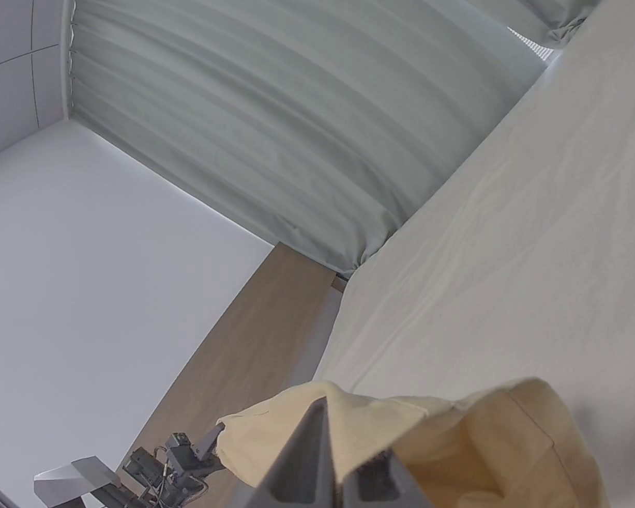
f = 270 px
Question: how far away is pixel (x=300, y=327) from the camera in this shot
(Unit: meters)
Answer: 1.288 metres

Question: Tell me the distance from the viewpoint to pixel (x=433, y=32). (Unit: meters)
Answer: 0.723 metres

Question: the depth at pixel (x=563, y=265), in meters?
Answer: 0.302 metres

